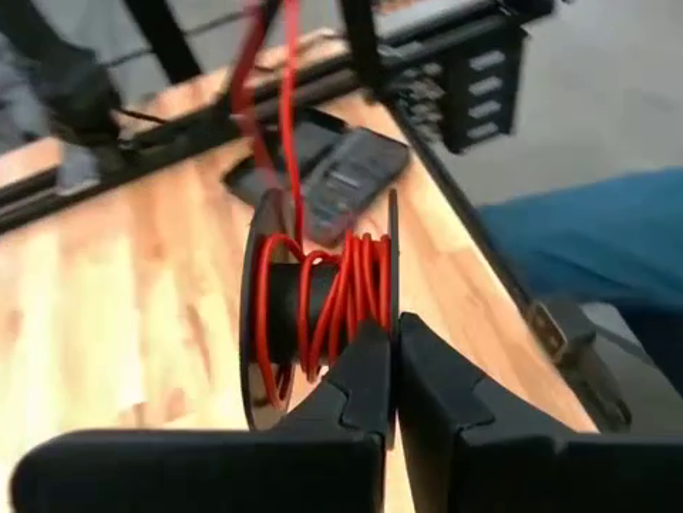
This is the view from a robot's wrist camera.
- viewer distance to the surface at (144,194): 62.4 centimeters
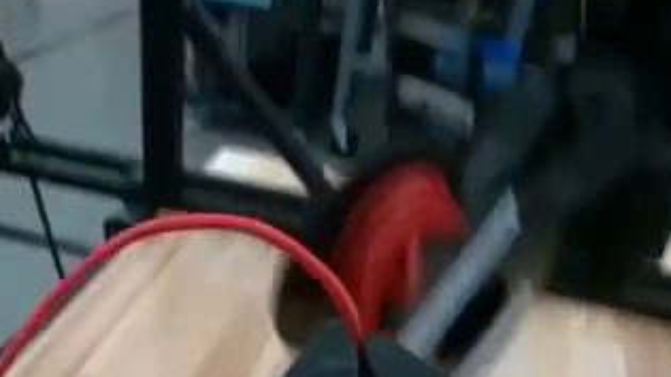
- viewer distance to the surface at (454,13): 338.7 centimeters
